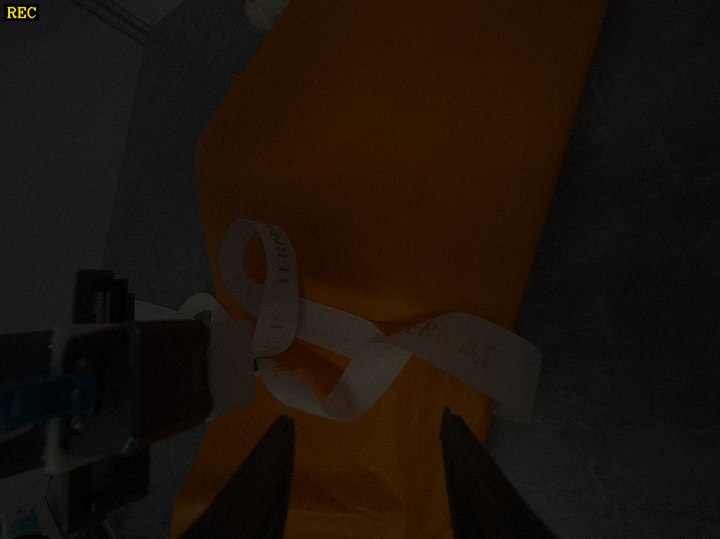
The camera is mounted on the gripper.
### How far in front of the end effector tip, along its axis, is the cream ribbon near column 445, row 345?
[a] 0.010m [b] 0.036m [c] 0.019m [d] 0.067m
b

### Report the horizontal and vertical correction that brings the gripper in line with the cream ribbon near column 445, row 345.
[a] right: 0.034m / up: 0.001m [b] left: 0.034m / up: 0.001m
a

